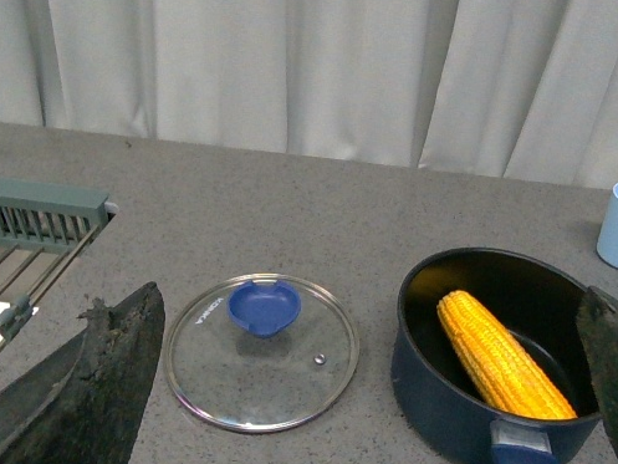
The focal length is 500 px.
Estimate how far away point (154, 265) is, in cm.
52.6
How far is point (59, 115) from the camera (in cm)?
78.6
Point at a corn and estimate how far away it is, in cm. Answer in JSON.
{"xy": [511, 382], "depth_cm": 35.3}
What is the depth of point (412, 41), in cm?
62.9
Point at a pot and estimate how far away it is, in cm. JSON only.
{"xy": [530, 295], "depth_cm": 43.8}
